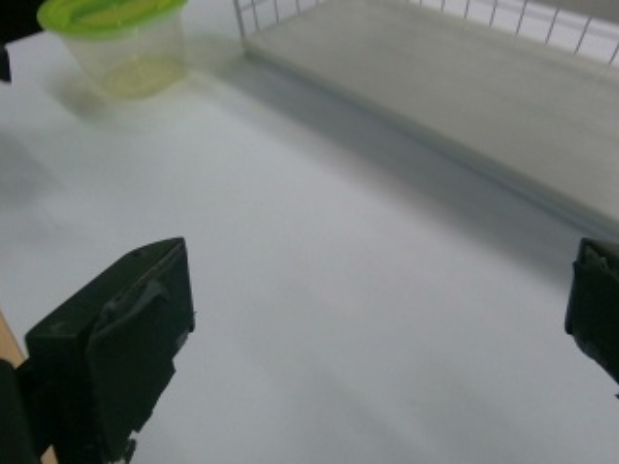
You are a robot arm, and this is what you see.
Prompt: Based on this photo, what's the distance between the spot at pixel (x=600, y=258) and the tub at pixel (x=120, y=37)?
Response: Around 32.7 centimetres.

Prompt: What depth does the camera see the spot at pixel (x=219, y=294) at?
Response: The spot at pixel (x=219, y=294) sits about 22.3 centimetres away.

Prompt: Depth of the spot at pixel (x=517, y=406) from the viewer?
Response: Around 17.1 centimetres.

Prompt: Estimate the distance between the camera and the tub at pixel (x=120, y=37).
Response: 30.4 centimetres, roughly.

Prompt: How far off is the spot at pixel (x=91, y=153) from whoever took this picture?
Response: I'd estimate 30.9 centimetres.

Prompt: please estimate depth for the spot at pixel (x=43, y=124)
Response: Roughly 33.8 centimetres.

